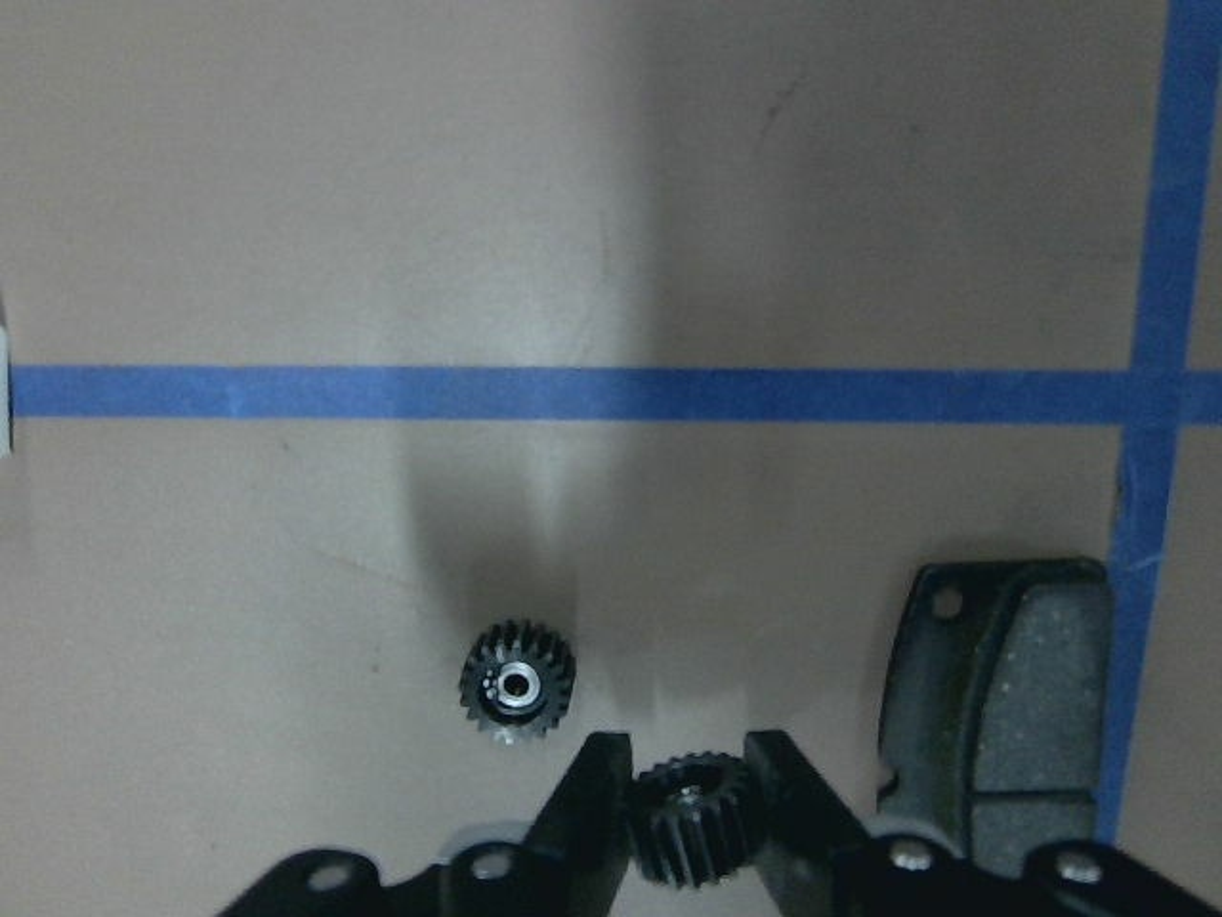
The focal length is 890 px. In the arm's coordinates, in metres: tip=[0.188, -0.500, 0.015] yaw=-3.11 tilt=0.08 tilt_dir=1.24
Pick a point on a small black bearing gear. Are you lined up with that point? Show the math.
Small black bearing gear: at (520, 673)
Spot straight below the gripper: (684, 779)
Gap right in the image ≈ -0.031 m
Gap up in the image ≈ 0.015 m
Image right, in the arm's axes = (cos(yaw), sin(yaw)) = (cos(-3.11), sin(-3.11)) = (-1.000, -0.032)
Image up, in the arm's axes = (-sin(yaw), cos(yaw)) = (0.032, -1.000)
Move = gap right · image right + gap up · image up = -0.031 · (-1.000, -0.032) + 0.015 · (0.032, -1.000) = (0.031, -0.014) m
Goal = tip + move = (0.188, -0.500) + (0.031, -0.014) = (0.219, -0.514) m
Length of the move = √(0.031² + (-0.014)²) = 0.034 m
Lined up (within 0.02 m)? 0.034 ≥ 0.02, so no
